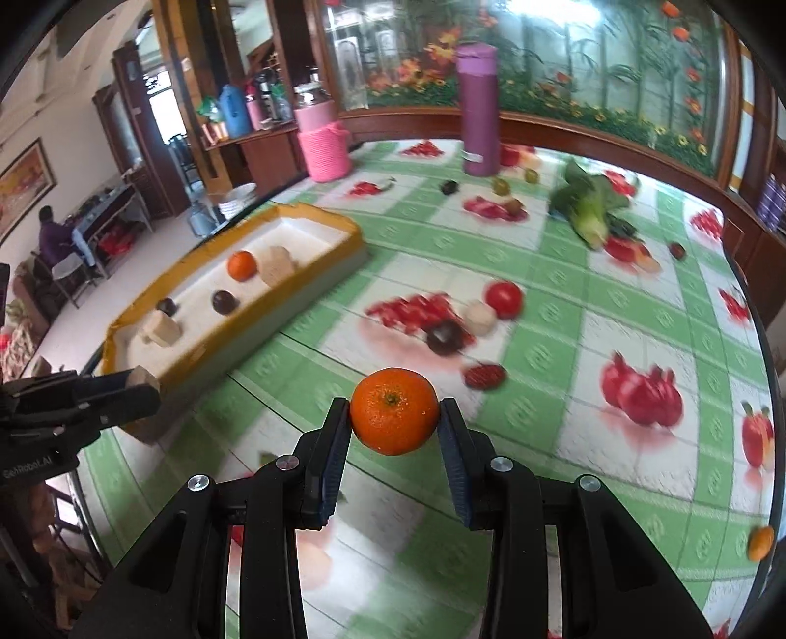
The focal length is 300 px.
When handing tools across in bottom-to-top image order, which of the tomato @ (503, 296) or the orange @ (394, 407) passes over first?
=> the orange
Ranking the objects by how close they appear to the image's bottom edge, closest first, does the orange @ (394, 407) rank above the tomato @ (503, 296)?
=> yes
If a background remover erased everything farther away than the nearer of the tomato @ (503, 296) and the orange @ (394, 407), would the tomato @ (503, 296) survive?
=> no
